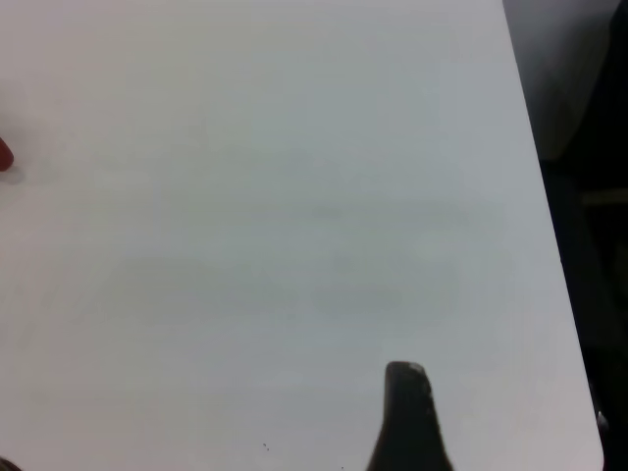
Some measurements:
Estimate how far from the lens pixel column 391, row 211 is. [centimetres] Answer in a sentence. The camera is 55.4 centimetres from pixel column 391, row 211.
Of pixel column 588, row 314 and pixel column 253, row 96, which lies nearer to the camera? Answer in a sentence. The closer one is pixel column 253, row 96.
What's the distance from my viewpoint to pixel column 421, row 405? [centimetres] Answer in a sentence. Pixel column 421, row 405 sits about 10.5 centimetres away.
